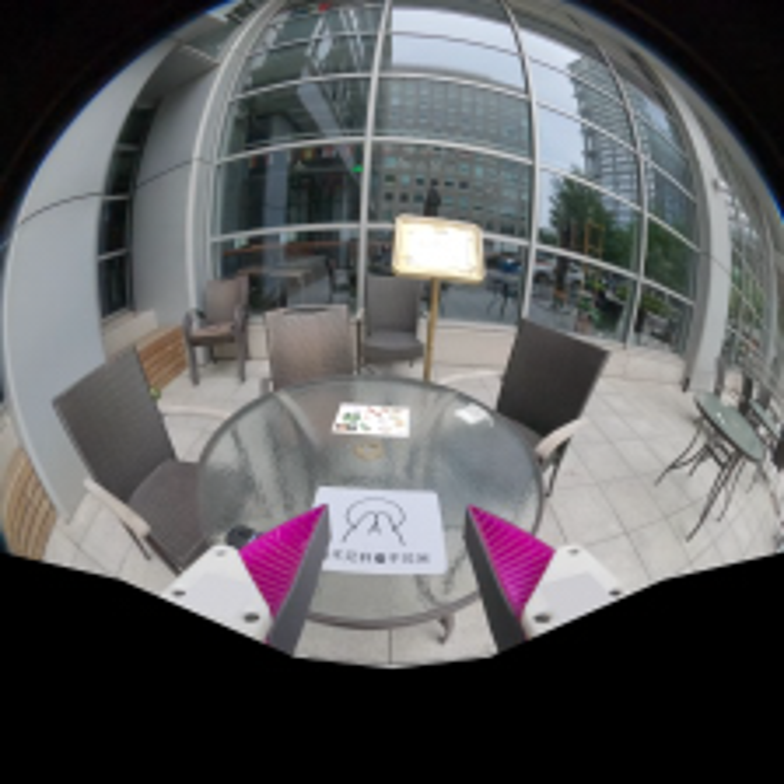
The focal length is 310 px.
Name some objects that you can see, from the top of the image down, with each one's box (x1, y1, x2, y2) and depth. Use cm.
1. gold sign stand: [392, 214, 486, 382]; 132.9 cm
2. brown wicker chair: [182, 276, 248, 385]; 284.3 cm
3. black metal chair: [360, 276, 424, 364]; 280.6 cm
4. black metal chair: [262, 304, 357, 392]; 169.2 cm
5. black metal chair: [497, 318, 609, 497]; 136.1 cm
6. wooden bench: [136, 326, 189, 388]; 250.9 cm
7. small round metal table: [200, 374, 542, 637]; 70.0 cm
8. colorful printed card: [332, 402, 410, 438]; 91.6 cm
9. white paper sheet: [315, 486, 448, 574]; 55.8 cm

